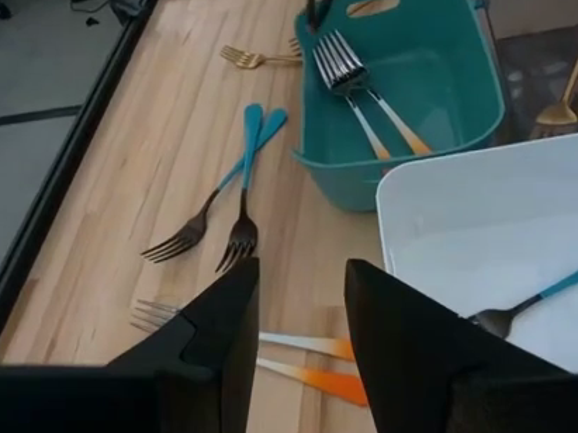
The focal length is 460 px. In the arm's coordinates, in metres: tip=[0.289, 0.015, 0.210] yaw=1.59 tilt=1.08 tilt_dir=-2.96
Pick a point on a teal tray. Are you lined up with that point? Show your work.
Teal tray: pixel (416, 41)
Spot straight below the gripper: below the image
Error right in the image ≈ 0.086 m
Error up in the image ≈ 0.349 m
Image right, in the arm's axes = (cos(yaw), sin(yaw)) = (cos(1.59), sin(1.59)) = (-0.019, 1.000)
Image up, in the arm's axes = (-sin(yaw), cos(yaw)) = (-1.000, -0.019)
Move = error right × image right + error up × image up = 0.086 × (-0.019, 1.000) + 0.349 × (-1.000, -0.019) = (-0.351, 0.079) m
Target = tip + move = (0.289, 0.015) + (-0.351, 0.079) = (-0.062, 0.094) m
Length of the move = √((-0.351)² + 0.079²) = 0.360 m
Lined up (within 0.02 m)? 0.360 ≥ 0.02, so no
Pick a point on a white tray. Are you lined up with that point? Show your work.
White tray: pixel (498, 215)
Spot straight below the gripper: below the image
Error right in the image ≈ 0.098 m
Error up in the image ≈ 0.144 m
Image right, in the arm's axes = (cos(yaw), sin(yaw)) = (cos(1.59), sin(1.59)) = (-0.019, 1.000)
Image up, in the arm's axes = (-sin(yaw), cos(yaw)) = (-1.000, -0.019)
Move = error right × image right + error up × image up = 0.098 × (-0.019, 1.000) + 0.144 × (-1.000, -0.019) = (-0.146, 0.095) m
Target = tip + move = (0.289, 0.015) + (-0.146, 0.095) = (0.143, 0.110) m
Length of the move = √((-0.146)² + 0.095²) = 0.174 m
Lined up (within 0.02 m)? 0.174 ≥ 0.02, so no
